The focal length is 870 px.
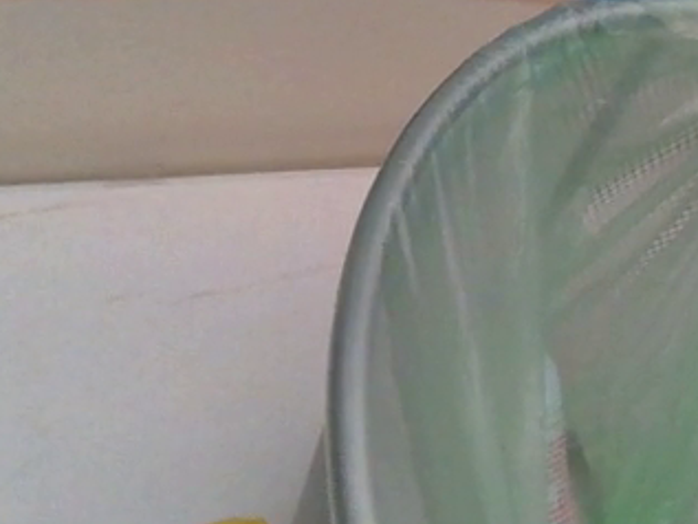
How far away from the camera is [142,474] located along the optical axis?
41.5 cm

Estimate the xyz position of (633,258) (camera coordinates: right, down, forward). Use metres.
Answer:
(0.097, -0.001, 0.285)

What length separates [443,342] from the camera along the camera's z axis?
7.07 inches

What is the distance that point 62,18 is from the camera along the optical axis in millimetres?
406

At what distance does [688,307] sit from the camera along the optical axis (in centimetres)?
29.5

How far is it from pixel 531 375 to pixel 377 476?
0.08 metres

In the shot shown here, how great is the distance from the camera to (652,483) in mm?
336

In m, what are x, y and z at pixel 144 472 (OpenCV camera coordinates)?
(-0.091, 0.096, 0.416)

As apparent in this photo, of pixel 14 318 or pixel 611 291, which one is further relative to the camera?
pixel 14 318

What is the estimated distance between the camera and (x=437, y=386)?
17.5cm

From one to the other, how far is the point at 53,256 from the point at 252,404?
12.5 centimetres

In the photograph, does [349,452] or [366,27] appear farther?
[366,27]

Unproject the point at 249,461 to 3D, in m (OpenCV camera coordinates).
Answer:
(-0.046, 0.095, 0.428)

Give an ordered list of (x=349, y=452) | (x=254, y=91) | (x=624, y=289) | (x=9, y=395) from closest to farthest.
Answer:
(x=349, y=452) < (x=624, y=289) < (x=9, y=395) < (x=254, y=91)

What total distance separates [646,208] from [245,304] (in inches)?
9.90

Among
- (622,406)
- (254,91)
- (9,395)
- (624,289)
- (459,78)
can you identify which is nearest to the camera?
(459,78)

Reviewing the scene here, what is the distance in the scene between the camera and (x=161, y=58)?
44.0 cm

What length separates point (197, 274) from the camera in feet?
1.55

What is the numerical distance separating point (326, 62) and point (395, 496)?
35.3cm

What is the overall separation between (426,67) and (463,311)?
0.32 m

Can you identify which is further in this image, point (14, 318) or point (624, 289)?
point (14, 318)

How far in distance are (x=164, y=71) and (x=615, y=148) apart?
0.27m

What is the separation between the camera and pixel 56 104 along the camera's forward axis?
452mm
